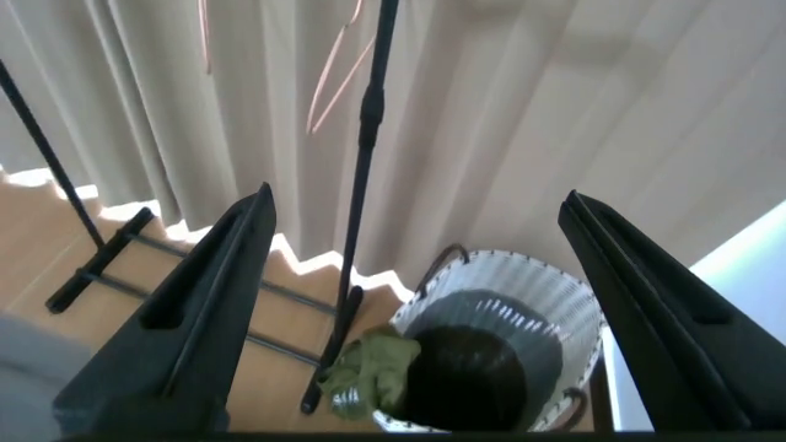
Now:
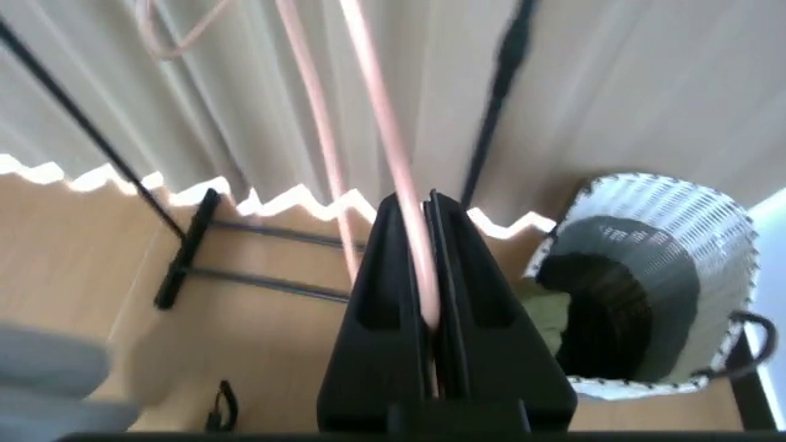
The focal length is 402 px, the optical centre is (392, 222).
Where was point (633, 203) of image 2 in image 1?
[514, 281]
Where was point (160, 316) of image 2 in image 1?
[48, 319]
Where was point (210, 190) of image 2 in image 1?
[143, 210]
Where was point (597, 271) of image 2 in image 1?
[486, 348]
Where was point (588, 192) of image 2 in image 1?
[466, 261]
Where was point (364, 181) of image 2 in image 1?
[289, 227]
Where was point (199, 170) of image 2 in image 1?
[135, 189]
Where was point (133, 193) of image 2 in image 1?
[64, 198]
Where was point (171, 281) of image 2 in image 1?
[73, 286]
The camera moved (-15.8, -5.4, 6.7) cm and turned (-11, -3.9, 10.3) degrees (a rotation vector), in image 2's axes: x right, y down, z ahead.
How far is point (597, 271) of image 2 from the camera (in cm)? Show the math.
Same point in image 1: (486, 348)
Lens distortion: small
Without the rotation = (486, 348) rotated by (11, 3.9, -10.3) degrees = (525, 248)
Disparity in x = 525 - 597 = -72 px
Pixels from centre = 525 - 392 = 133 px
Depth = (focal length · move right - pixels from centre · move ahead) / disparity = (402 · (-15.8) - 133 · 6.7) / (-72) = (-6351.6 - 891.1) / (-72) = -7242.7 / (-72) = 100.6 cm
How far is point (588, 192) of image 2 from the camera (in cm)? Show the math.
Same point in image 1: (466, 261)
Lens distortion: small
Without the rotation = (466, 261) rotated by (11, 3.9, -10.3) degrees = (494, 167)
Disparity in x = 494 - 588 = -94 px
Pixels from centre = 494 - 392 = 102 px
Depth = (focal length · move right - pixels from centre · move ahead) / disparity = (402 · (-15.8) - 102 · 6.7) / (-94) = (-6351.6 - 683.4) / (-94) = -7035 / (-94) = 74.8 cm
